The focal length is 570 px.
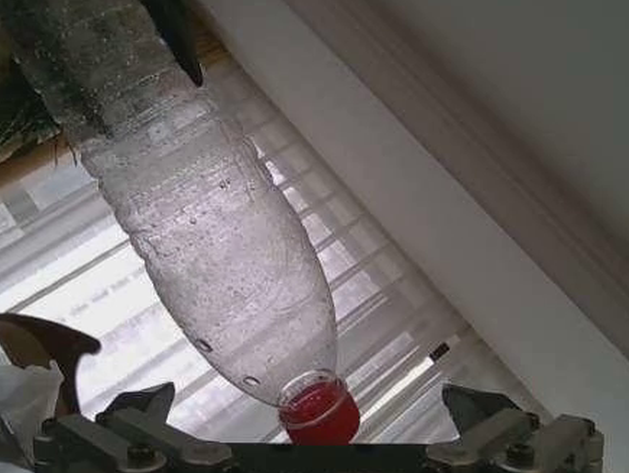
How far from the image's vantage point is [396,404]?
2607 millimetres

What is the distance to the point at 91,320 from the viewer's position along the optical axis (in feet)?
8.215

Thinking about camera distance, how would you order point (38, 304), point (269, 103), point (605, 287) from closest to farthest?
1. point (605, 287)
2. point (38, 304)
3. point (269, 103)

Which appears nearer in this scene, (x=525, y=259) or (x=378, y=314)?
(x=525, y=259)

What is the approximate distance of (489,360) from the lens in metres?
2.764

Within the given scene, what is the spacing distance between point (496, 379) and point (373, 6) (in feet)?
5.855

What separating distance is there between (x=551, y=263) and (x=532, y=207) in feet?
0.711

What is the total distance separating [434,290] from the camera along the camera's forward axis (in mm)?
2859

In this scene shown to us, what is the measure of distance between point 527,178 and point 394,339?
1018 millimetres

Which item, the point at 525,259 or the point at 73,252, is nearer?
the point at 525,259

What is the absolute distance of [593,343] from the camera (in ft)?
6.459

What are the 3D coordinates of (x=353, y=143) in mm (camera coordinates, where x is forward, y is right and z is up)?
(2560, 172, 411)

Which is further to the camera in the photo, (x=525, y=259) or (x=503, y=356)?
(x=503, y=356)

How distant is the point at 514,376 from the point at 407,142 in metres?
1.326

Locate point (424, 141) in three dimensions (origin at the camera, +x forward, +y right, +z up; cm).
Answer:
(211.7, 40.1, 34.8)

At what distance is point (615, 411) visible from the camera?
2.103 m

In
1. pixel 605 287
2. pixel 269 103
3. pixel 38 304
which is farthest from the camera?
pixel 269 103

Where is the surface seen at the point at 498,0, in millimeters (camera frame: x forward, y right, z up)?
(1897, 594, 764)

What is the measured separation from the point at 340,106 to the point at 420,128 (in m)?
0.455

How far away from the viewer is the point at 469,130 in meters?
2.162

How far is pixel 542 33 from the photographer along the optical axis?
72.17 inches

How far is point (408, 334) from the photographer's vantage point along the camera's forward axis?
2750 mm

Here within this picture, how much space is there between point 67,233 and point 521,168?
2043 mm
